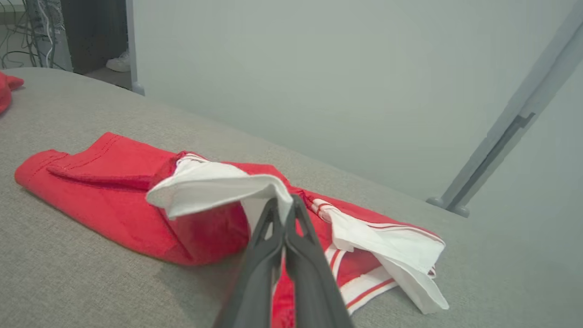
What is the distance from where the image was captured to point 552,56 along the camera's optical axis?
50.6 cm

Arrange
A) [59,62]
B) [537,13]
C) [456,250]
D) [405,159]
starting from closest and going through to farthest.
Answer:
[456,250] < [537,13] < [405,159] < [59,62]

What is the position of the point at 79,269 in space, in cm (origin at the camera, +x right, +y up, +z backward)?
(-15.8, -7.9, -18.3)

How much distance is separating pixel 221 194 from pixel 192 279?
121mm

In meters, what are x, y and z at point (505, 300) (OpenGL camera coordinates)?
(0.229, -0.146, -0.274)

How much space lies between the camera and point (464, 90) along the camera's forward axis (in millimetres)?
577

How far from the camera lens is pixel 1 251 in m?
0.178

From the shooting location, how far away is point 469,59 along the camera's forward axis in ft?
1.803

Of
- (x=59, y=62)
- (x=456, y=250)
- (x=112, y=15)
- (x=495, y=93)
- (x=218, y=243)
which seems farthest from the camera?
(x=112, y=15)

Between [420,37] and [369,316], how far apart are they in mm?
551

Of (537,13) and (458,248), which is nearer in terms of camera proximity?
(458,248)

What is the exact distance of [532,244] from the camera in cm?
67.7

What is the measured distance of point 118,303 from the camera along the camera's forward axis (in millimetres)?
172

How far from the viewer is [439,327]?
0.223 metres

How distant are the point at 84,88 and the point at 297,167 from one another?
1.296 ft

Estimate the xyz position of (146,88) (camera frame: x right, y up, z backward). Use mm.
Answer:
(-459, 237, -828)

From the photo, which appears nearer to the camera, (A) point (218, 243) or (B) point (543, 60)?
(A) point (218, 243)

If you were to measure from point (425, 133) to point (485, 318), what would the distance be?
1.528ft

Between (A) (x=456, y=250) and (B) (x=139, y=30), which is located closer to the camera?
(A) (x=456, y=250)

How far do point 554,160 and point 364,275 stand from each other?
0.613m

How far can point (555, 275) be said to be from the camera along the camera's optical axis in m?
0.344

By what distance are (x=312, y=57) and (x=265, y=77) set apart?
0.429 feet

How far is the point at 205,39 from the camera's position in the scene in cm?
69.4
